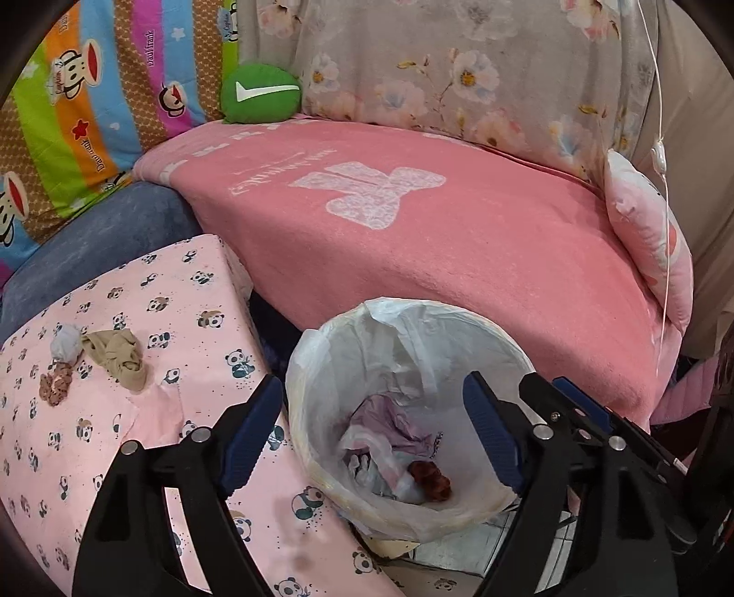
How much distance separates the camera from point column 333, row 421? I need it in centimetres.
Point column 333, row 421 appears at a camera distance of 34.8 cm.

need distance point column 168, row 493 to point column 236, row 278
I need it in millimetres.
The distance of point column 168, row 493 from point column 236, row 278 is about 421 mm.

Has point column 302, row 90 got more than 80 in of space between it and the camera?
No

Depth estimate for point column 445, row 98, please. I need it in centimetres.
Looking through the camera, point column 445, row 98 is about 69.5 cm away.

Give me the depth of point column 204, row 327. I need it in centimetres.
From where the picture was taken, point column 204, row 327 is about 28.3 cm away.

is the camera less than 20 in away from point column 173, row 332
Yes

